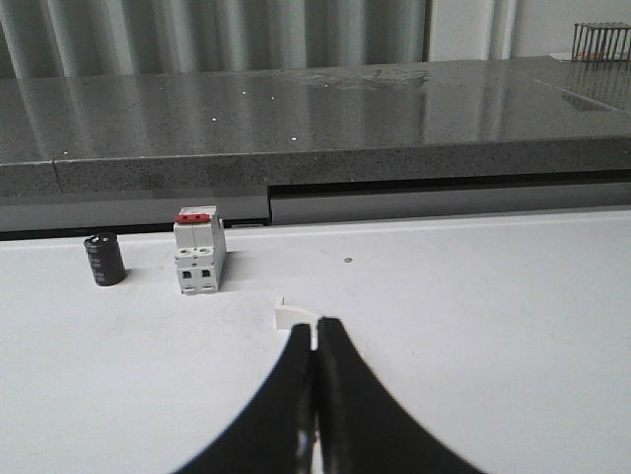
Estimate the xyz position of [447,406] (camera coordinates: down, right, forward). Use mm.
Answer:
(123, 92, 334)

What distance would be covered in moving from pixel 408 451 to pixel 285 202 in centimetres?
52.7

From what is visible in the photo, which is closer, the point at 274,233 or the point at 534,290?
the point at 534,290

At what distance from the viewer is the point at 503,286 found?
459 mm

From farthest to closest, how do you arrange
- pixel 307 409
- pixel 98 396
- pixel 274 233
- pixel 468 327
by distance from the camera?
pixel 274 233, pixel 468 327, pixel 98 396, pixel 307 409

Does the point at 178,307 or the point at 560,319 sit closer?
the point at 560,319

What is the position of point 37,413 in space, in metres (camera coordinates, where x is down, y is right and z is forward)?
(0.131, -0.192, 0.344)

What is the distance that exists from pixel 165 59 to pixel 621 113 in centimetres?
88.1

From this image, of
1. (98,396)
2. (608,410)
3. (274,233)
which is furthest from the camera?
(274,233)

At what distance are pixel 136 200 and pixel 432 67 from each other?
28.22 inches

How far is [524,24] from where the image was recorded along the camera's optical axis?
108.9cm

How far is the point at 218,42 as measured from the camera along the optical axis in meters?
1.08

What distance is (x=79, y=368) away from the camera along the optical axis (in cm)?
38.3

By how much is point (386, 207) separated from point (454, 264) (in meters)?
0.13

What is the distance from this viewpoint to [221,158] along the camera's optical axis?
535 mm

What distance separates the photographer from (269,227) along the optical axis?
59.2 centimetres

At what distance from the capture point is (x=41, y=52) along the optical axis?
1.07m

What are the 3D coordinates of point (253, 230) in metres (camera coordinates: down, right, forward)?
(0.006, -0.071, 0.585)

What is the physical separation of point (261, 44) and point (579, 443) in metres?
0.97

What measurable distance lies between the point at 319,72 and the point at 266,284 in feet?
2.17

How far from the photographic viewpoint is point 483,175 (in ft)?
1.83

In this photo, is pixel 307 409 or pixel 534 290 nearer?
pixel 307 409

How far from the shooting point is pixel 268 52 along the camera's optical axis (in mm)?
1079
